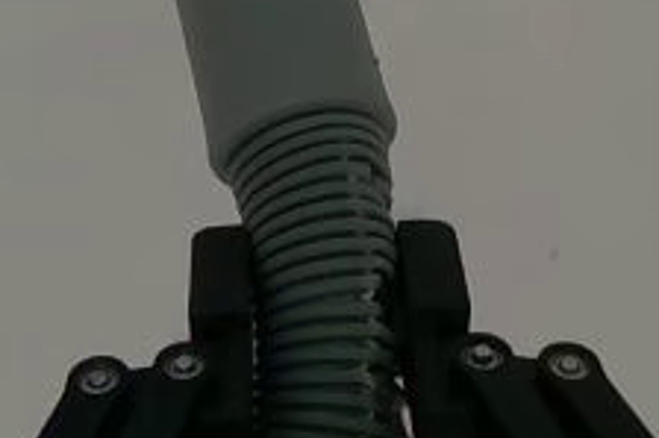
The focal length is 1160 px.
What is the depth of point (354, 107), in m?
0.16
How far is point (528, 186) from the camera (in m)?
0.29
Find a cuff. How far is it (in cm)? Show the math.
Position in the image: (272, 27)
Edge pixels: (187, 44), (356, 6)
Size in pixels = sqrt((356 - 187)^2 + (44 - 6)^2) = 173 px
Real size ≈ 2.6 cm
Depth = focal length * real size / size in pixels = 1160 * 2.6 / 173 = 17.4 cm
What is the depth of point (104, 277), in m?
0.26
